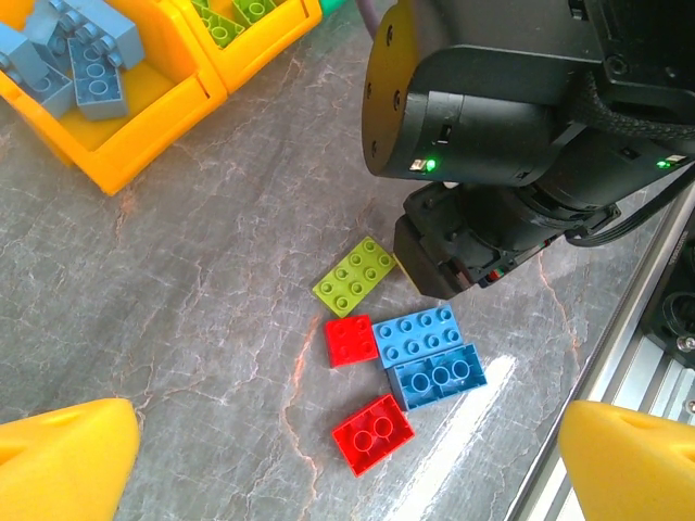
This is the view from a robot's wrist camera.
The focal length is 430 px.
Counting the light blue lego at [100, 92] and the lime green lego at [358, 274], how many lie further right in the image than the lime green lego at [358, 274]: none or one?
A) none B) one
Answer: A
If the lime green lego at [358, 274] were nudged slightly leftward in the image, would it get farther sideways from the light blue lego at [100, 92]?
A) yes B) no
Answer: B
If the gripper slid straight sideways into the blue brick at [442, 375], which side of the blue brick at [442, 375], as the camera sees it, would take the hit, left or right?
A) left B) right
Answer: A
